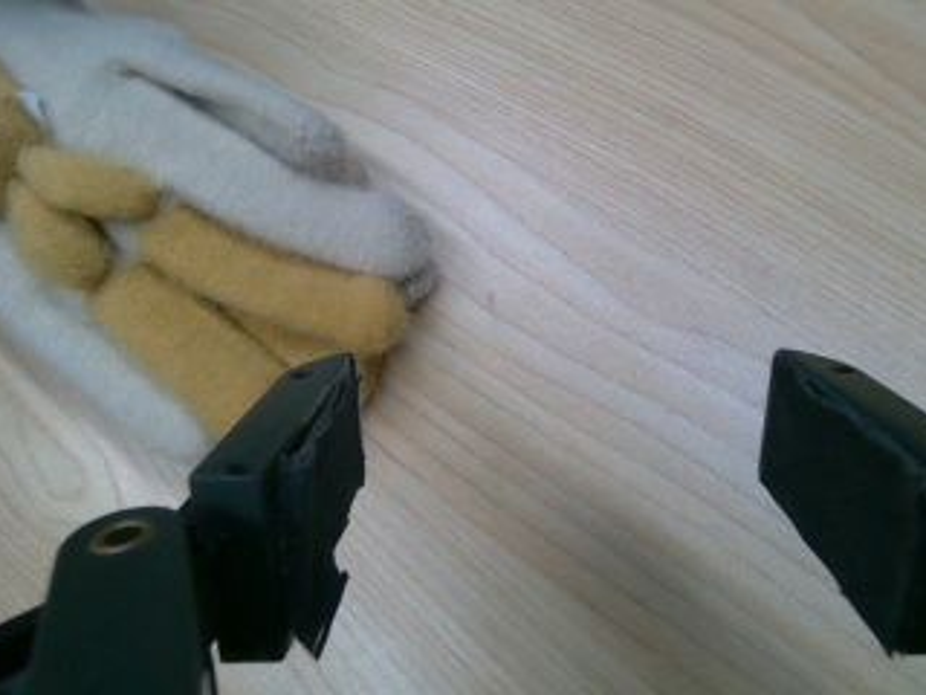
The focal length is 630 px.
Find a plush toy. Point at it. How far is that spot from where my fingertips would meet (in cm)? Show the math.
Where the fingertips would meet: at (558, 383), depth: about 11.2 cm
Plush toy: at (230, 288), depth: about 15.2 cm
Forward = object depth - fingertip depth = 15.2 - 11.2 = 4.0 cm
Right of the fingertips: about -7.6 cm
Down from the fingertips: about -2.1 cm
Distance = sqrt(forward^2 + right^2 + down^2) = sqrt(4.0^2 + (-7.6)^2 + (-2.1)^2) = 8.8 cm
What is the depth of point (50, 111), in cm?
15.3
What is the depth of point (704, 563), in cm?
14.1
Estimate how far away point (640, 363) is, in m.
0.159
